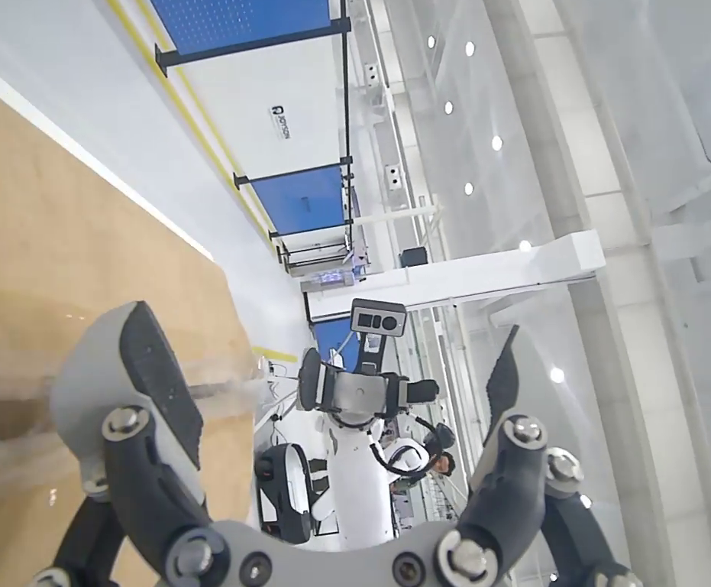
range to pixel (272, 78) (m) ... 2.35
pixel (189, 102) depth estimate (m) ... 2.37
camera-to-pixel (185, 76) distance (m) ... 2.25
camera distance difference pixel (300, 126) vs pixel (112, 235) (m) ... 2.60
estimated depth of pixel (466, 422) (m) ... 6.24
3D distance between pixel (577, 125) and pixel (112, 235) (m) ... 5.56
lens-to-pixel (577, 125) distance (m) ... 4.55
